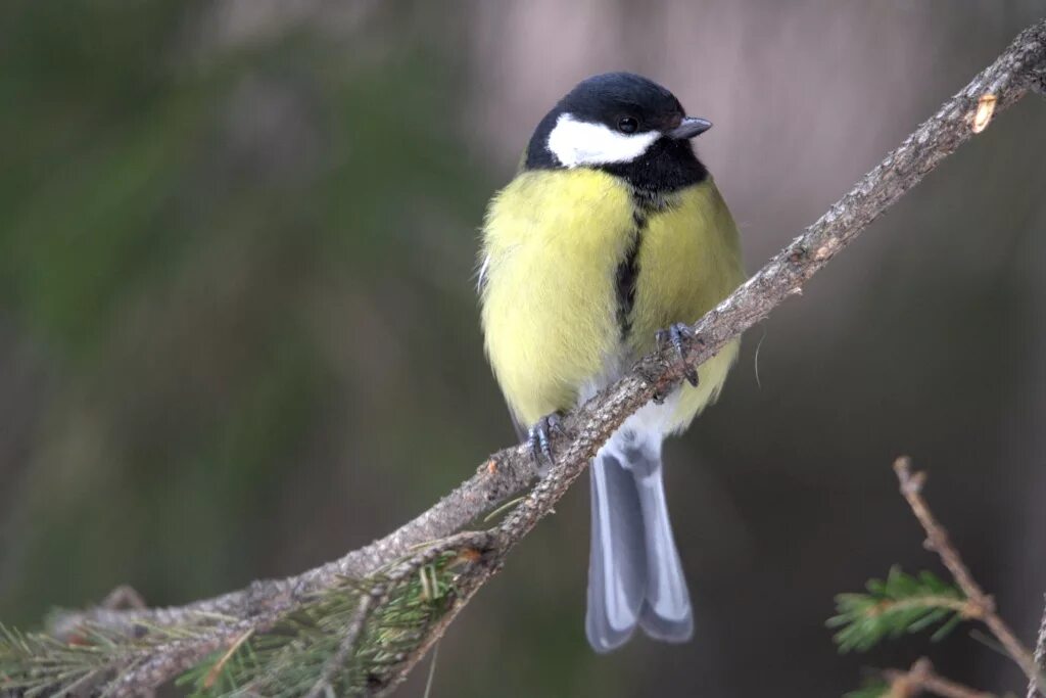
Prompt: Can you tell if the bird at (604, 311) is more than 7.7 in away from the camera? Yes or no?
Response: yes

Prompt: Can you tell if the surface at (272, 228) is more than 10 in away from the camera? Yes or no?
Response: yes

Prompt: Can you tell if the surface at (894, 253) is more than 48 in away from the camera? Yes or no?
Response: no

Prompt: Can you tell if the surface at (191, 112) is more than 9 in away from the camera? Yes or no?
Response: yes

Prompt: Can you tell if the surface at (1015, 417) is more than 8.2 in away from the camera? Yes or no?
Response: yes

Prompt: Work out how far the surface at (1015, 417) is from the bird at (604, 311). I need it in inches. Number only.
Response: 6.2

